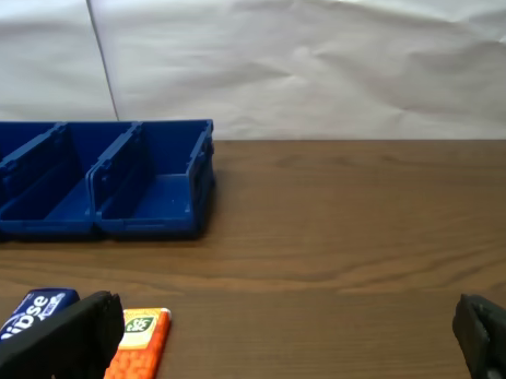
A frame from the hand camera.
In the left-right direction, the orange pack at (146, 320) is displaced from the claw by 114 mm to the left.
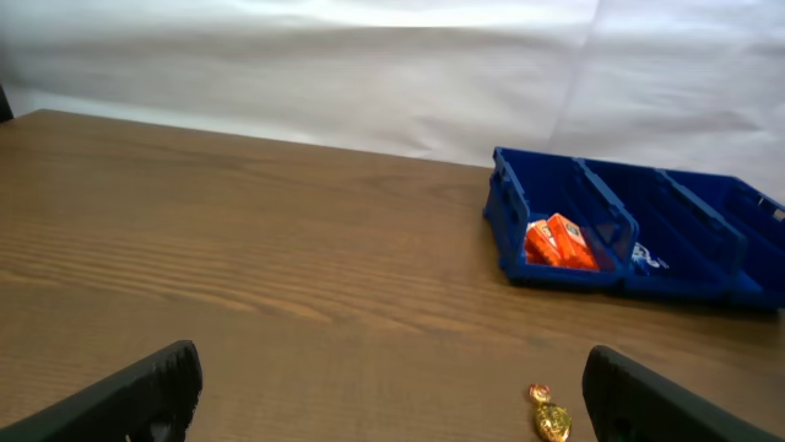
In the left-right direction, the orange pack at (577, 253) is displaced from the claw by 166 mm to the right.
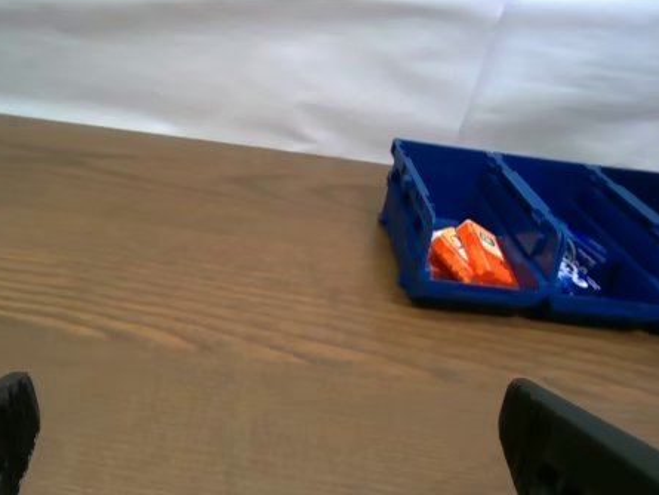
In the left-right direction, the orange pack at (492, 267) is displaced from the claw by 165 mm to the right.
